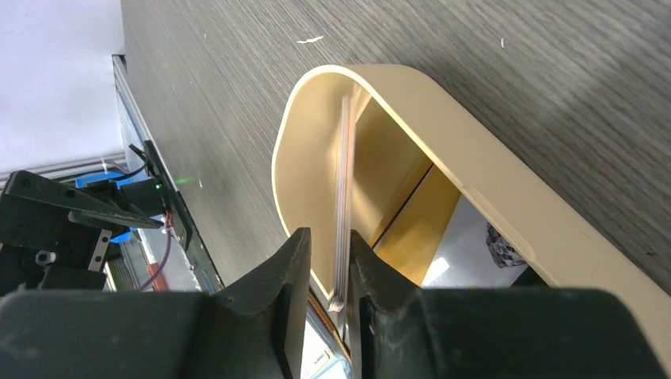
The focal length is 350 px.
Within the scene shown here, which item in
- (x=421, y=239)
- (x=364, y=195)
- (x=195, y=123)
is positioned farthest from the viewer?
(x=195, y=123)

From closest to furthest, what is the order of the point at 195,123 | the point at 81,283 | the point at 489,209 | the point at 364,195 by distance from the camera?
the point at 489,209 < the point at 364,195 < the point at 81,283 < the point at 195,123

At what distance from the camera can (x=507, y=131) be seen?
12.6cm

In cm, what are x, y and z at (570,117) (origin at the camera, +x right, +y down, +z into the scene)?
(7.4, -2.3, 10.9)

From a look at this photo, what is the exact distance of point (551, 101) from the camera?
0.11 meters

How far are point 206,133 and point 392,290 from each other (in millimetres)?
339

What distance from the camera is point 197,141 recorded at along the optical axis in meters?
0.40

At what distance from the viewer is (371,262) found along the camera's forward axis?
102 mm

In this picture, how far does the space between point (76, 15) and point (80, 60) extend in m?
0.09

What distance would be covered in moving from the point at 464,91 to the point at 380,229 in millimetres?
76

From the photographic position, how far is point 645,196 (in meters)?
0.10

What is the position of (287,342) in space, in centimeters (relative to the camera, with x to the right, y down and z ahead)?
(-1.1, 3.6, 7.9)

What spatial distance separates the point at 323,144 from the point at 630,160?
4.97 inches

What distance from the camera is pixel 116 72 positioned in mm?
677

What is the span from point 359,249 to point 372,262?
0.039 feet

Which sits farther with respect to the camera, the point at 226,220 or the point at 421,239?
the point at 226,220

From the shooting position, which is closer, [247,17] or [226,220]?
[247,17]

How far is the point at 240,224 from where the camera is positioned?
36.1 cm

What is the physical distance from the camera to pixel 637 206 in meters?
0.10

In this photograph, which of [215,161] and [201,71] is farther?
[215,161]

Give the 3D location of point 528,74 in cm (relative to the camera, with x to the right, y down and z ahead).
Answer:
(6.5, -3.8, 11.5)

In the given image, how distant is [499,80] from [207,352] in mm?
125

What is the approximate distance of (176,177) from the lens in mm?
521
